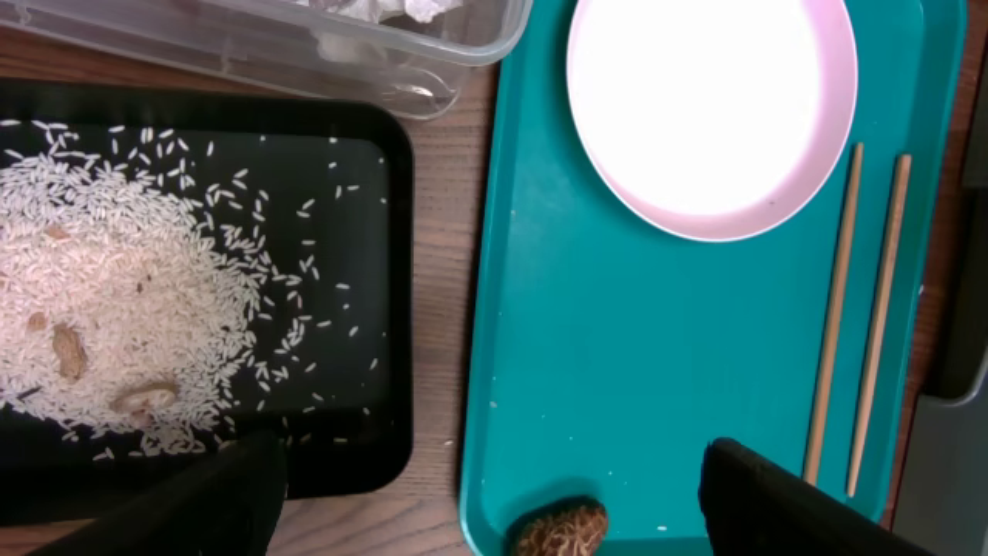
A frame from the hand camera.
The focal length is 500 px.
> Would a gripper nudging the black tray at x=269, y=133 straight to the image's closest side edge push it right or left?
left
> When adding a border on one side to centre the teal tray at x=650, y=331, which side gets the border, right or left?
right
